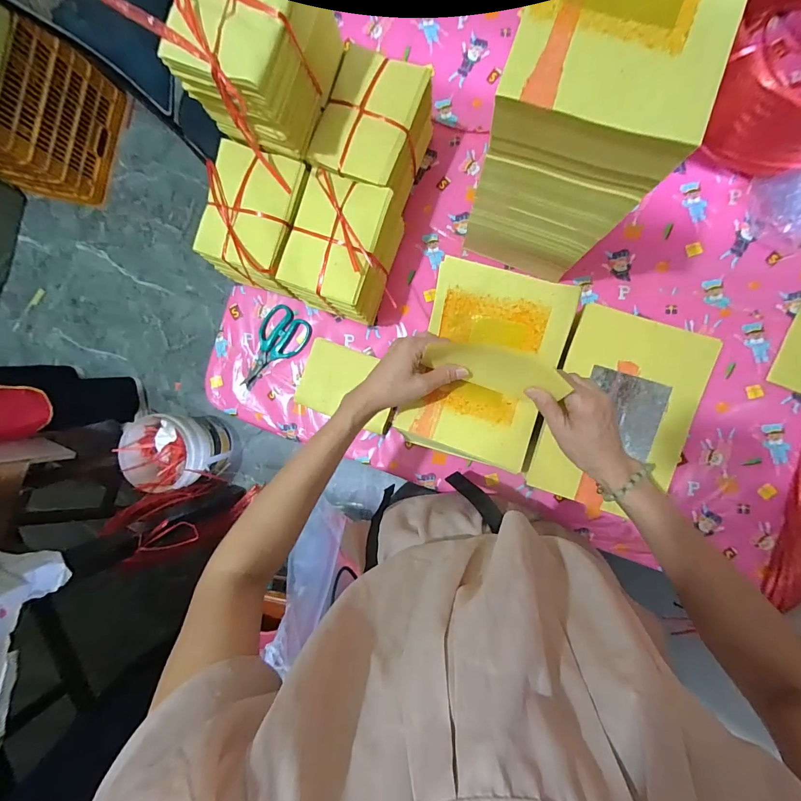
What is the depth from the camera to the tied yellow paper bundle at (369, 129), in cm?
56.5
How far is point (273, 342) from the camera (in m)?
0.65
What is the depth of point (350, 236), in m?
0.51
